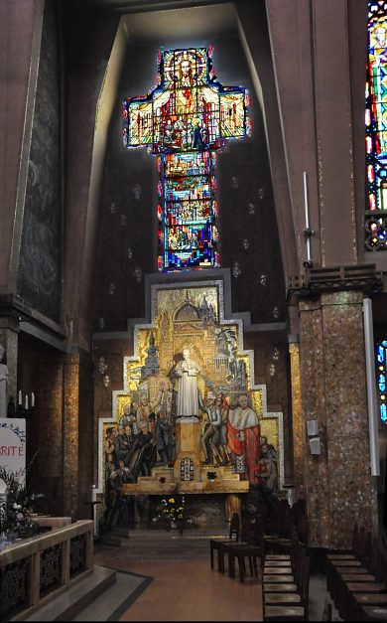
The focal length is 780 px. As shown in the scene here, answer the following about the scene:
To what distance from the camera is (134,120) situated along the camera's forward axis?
1859cm

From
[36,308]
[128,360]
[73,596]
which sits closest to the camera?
[73,596]

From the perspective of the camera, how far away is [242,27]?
675 inches

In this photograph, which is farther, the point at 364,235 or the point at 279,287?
the point at 279,287

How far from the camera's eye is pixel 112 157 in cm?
1828

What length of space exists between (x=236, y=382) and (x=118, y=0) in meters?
8.61

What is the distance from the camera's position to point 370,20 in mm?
14172

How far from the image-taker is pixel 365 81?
1257 centimetres

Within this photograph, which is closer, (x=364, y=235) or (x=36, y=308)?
(x=364, y=235)

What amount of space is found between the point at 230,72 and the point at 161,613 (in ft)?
44.7

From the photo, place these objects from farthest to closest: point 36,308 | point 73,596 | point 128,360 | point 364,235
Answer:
point 128,360
point 36,308
point 364,235
point 73,596

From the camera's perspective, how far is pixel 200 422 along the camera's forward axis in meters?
16.5

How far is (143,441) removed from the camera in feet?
54.4

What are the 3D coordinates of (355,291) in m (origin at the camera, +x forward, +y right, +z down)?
(11.54, 2.39, -0.29)

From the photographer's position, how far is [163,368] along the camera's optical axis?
16953 millimetres

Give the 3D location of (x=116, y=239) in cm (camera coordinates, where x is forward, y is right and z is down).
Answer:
(1777, -175, -162)

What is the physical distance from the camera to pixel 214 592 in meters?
9.50

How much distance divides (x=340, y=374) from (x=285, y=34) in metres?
5.93

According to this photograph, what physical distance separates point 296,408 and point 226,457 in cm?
184

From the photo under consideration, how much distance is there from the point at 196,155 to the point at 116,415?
246 inches

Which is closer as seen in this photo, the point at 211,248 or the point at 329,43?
the point at 329,43

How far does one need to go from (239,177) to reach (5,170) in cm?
632

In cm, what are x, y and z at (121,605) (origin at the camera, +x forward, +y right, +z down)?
(864, -79, 324)
